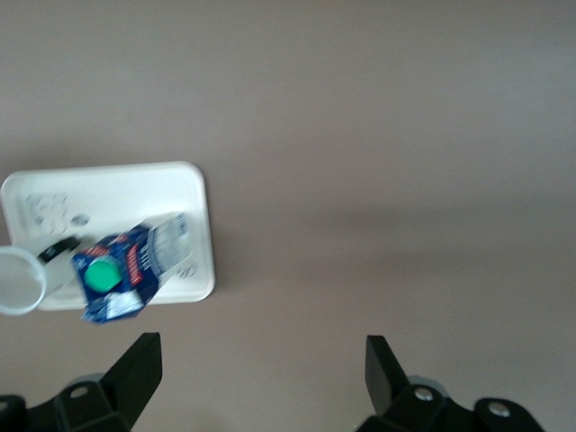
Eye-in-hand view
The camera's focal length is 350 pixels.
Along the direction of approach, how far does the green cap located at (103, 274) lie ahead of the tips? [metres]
0.204 m

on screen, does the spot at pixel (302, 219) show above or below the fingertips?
above

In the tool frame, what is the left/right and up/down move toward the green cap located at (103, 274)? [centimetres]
18.7 cm left, then 2.5 cm down

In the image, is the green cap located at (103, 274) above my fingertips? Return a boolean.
true

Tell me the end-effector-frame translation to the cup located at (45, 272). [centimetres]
31.5 cm left, then 4.8 cm down, then 29.8 cm forward

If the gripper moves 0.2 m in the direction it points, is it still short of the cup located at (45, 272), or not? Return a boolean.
true

